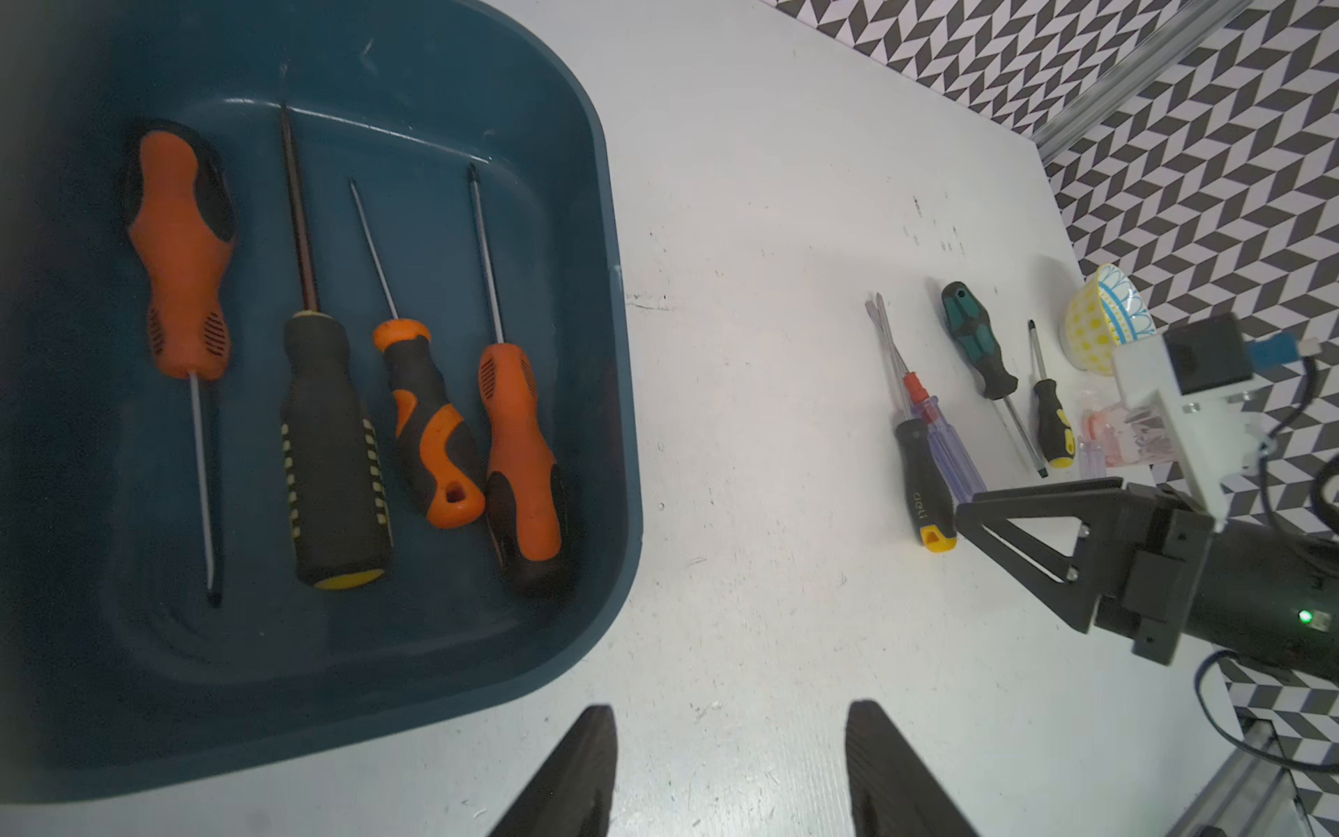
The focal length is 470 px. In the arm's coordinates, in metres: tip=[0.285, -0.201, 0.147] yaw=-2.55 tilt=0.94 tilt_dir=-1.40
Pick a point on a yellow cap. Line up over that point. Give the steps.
Yellow cap: at (938, 538)
Spot straight below the gripper: (556, 668)
Gap right in the picture ≈ 0.242 m
Gap up in the picture ≈ 0.071 m
Picture right, in the arm's axes = (cos(yaw), sin(yaw)) = (cos(-2.55), sin(-2.55)) = (-0.830, -0.558)
Picture up, in the arm's axes = (-sin(yaw), cos(yaw)) = (0.558, -0.830)
Move = gap right · picture right + gap up · picture up = 0.242 · (-0.830, -0.558) + 0.071 · (0.558, -0.830) = (-0.161, -0.194) m
Goal = tip + move = (0.285, -0.201) + (-0.161, -0.194) = (0.124, -0.395) m
Length of the move = √((-0.161)² + (-0.194)²) = 0.252 m
Lined up to begin with (within 0.02 m)? 0.252 ≥ 0.02, so no
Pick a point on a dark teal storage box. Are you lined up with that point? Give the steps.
Dark teal storage box: at (612, 377)
Spot straight below the gripper: (556, 668)
Gap right in the picture ≈ -0.004 m
Gap up in the picture ≈ 0.102 m
Picture right, in the arm's axes = (cos(yaw), sin(yaw)) = (cos(-2.55), sin(-2.55)) = (-0.830, -0.558)
Picture up, in the arm's axes = (-sin(yaw), cos(yaw)) = (0.558, -0.830)
Move = gap right · picture right + gap up · picture up = -0.004 · (-0.830, -0.558) + 0.102 · (0.558, -0.830) = (0.060, -0.082) m
Goal = tip + move = (0.285, -0.201) + (0.060, -0.082) = (0.345, -0.283) m
Length of the move = √(0.060² + (-0.082)²) = 0.102 m
Lined up (within 0.02 m)? 0.102 ≥ 0.02, so no
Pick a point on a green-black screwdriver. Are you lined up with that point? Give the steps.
Green-black screwdriver: at (978, 347)
Spot straight below the gripper: (556, 668)
Gap right in the picture ≈ 0.321 m
Gap up in the picture ≈ 0.227 m
Picture right, in the arm's axes = (cos(yaw), sin(yaw)) = (cos(-2.55), sin(-2.55)) = (-0.830, -0.558)
Picture up, in the arm's axes = (-sin(yaw), cos(yaw)) = (0.558, -0.830)
Move = gap right · picture right + gap up · picture up = 0.321 · (-0.830, -0.558) + 0.227 · (0.558, -0.830) = (-0.140, -0.368) m
Goal = tip + move = (0.285, -0.201) + (-0.140, -0.368) = (0.145, -0.569) m
Length of the move = √((-0.140)² + (-0.368)²) = 0.394 m
Lined up (within 0.02 m)? 0.394 ≥ 0.02, so no
